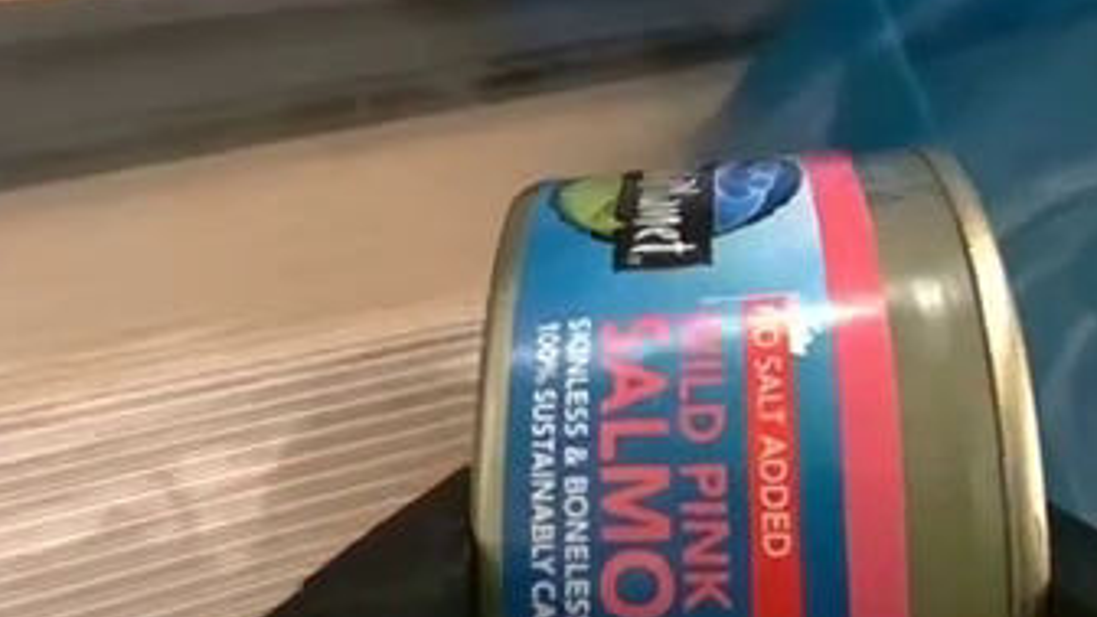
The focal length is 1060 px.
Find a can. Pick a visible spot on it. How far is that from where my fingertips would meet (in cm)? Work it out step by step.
Where the fingertips would meet: pixel (700, 509), depth ≈ 11.0 cm
Can: pixel (762, 527), depth ≈ 8.0 cm
Ahead = object depth - fingertip depth = 8.0 - 11.0 = -3.0 cm
Right of the fingertips ≈ 0.2 cm
Down from the fingertips ≈ -0.4 cm
Straight-line distance = sqrt(ahead^2 + right^2 + down^2) = sqrt((-3.0)^2 + 0.2^2 + (-0.4)^2) = 3.0 cm
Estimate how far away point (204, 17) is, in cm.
15.3
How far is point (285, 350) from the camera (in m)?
0.166
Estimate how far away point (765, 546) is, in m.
0.080
